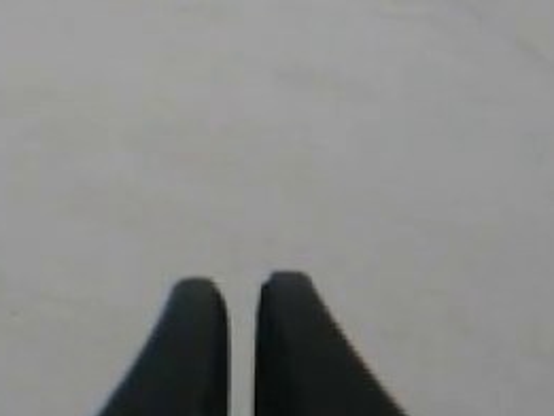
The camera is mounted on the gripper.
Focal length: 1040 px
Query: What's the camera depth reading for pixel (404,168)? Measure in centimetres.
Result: 24.5 cm
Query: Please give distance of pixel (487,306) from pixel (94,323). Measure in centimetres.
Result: 9.7 cm
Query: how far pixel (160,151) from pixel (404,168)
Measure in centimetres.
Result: 6.1 cm
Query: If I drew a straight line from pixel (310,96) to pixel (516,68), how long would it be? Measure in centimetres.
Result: 4.8 cm
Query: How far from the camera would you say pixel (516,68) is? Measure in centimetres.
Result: 23.6 cm
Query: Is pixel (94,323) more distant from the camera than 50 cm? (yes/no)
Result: no
